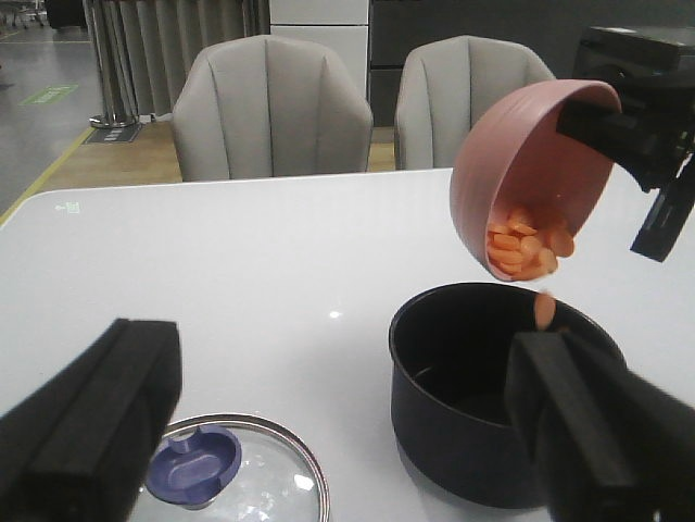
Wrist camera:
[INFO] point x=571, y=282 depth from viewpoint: 64.3 cm
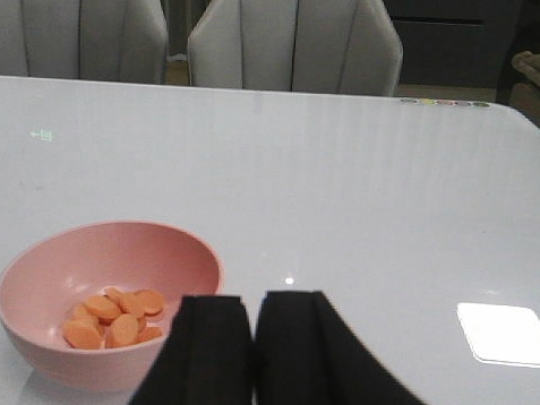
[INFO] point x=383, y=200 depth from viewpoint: 58.6 cm
